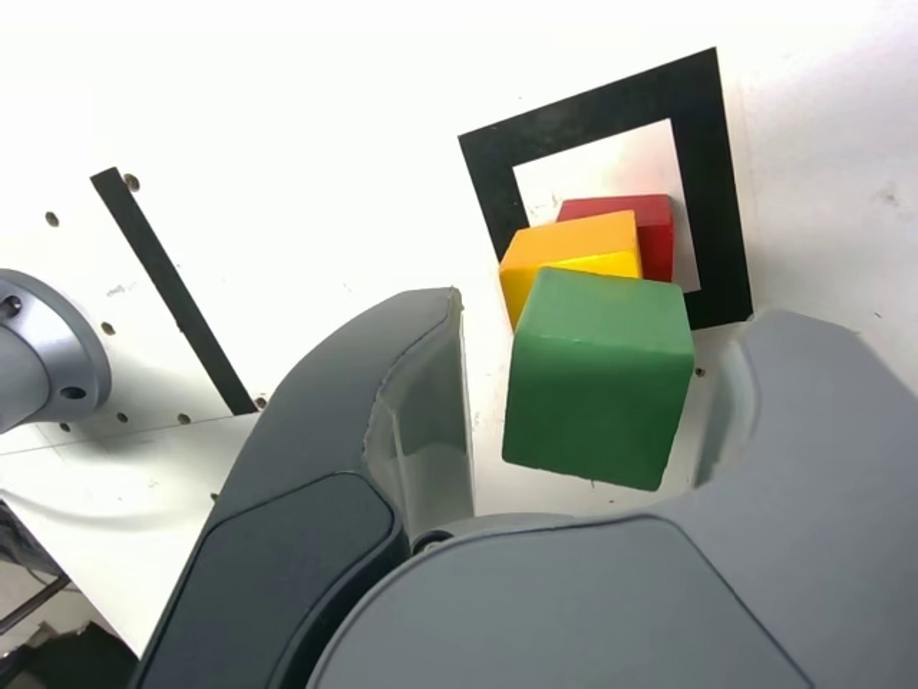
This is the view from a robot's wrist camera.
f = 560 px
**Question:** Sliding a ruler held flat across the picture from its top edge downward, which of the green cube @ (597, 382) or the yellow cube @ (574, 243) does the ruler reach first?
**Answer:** the yellow cube

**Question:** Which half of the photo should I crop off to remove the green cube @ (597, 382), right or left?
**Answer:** right

